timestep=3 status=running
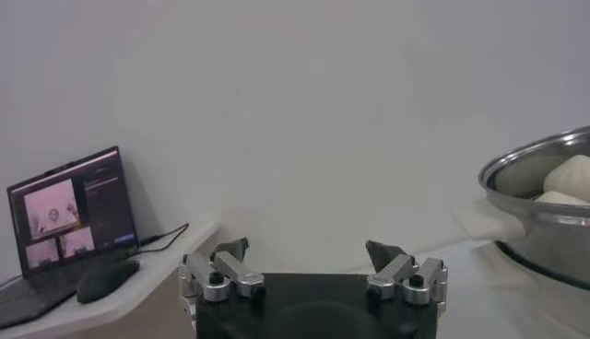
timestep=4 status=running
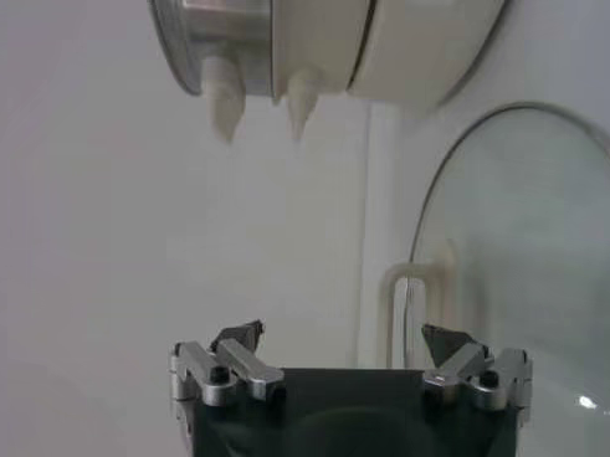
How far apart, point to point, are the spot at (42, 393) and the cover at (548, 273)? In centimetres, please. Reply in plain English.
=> My estimate is 67.2 centimeters.
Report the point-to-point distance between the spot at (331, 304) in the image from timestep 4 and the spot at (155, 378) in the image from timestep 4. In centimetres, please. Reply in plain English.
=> Close to 27.9 centimeters.
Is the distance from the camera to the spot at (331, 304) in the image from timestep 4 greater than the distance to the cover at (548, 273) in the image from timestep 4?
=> yes
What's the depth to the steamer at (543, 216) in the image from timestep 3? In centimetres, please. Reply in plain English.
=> Roughly 25.7 centimeters from the viewpoint.
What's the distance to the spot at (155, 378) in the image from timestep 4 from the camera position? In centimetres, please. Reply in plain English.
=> The depth is 60.7 centimeters.
